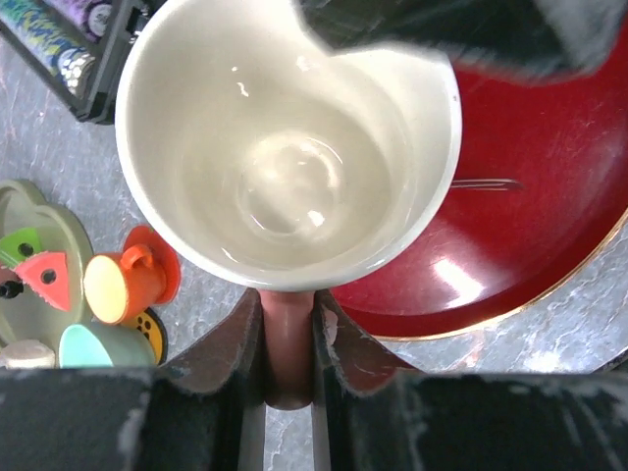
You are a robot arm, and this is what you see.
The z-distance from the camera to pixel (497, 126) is 25.1cm.
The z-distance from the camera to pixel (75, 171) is 46.9cm.
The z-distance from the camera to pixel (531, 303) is 22.9cm.
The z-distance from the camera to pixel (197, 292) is 38.9cm.
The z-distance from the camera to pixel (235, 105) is 13.1cm.
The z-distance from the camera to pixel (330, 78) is 12.9cm.
